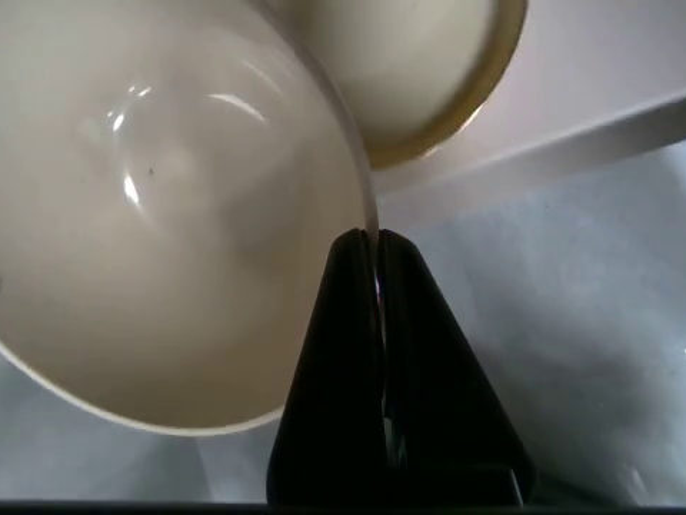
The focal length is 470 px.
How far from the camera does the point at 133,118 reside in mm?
175

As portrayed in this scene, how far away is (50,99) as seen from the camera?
0.522 ft

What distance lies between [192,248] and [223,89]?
64 millimetres

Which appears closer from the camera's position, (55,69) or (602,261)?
(55,69)

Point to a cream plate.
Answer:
(446, 72)

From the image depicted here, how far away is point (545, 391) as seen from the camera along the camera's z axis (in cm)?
59.5

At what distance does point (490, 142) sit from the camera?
0.21 meters

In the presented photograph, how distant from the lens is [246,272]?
18.6 centimetres

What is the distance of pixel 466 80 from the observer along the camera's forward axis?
8.39 inches

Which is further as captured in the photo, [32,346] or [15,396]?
[15,396]

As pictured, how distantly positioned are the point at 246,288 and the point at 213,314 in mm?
16

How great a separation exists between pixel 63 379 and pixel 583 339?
56.7 cm

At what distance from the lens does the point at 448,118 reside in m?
0.22

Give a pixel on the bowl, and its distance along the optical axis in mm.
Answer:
(127, 200), 185 mm

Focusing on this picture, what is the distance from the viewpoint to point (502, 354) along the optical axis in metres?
0.61

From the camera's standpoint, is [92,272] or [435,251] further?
[435,251]

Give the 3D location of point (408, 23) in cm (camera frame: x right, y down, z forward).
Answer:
(3.1, -11.1, 22.1)

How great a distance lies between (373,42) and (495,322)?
1.523ft

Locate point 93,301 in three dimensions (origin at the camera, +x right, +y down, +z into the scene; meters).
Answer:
(-0.094, 0.017, 0.176)
